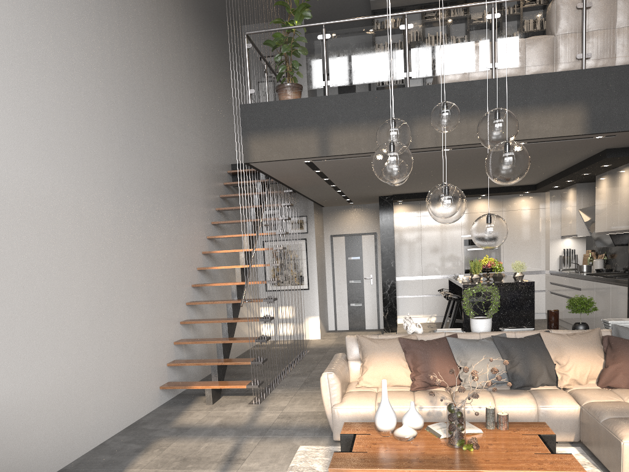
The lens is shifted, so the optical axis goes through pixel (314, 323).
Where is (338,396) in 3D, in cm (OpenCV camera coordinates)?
(20, 63, 466)

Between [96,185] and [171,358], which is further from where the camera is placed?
[171,358]

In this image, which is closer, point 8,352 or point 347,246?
point 8,352

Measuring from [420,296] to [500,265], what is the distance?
3.19 m

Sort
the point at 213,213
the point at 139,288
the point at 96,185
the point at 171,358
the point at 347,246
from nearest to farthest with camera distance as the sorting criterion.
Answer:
the point at 96,185
the point at 139,288
the point at 171,358
the point at 213,213
the point at 347,246

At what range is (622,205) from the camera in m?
6.78

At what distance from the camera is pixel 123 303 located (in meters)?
5.48

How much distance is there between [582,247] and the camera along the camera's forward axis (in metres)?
9.43

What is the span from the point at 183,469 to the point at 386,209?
270 inches

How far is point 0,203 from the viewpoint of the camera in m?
3.84

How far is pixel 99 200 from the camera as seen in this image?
5.12 m

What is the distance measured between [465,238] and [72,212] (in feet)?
23.9

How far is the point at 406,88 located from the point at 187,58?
11.7 feet

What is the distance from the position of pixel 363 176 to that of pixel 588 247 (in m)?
4.66

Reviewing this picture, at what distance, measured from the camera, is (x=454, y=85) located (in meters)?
5.30

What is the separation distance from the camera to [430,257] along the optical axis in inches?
400

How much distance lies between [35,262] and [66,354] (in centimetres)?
82

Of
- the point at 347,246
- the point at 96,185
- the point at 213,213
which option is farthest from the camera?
the point at 347,246

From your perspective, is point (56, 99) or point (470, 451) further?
point (56, 99)

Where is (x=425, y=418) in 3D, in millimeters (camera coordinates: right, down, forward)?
(926, 791, 4466)

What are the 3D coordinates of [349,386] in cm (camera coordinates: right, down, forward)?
(33, 60, 506)

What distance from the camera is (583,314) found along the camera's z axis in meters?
7.82

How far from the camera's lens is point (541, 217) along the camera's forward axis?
384 inches
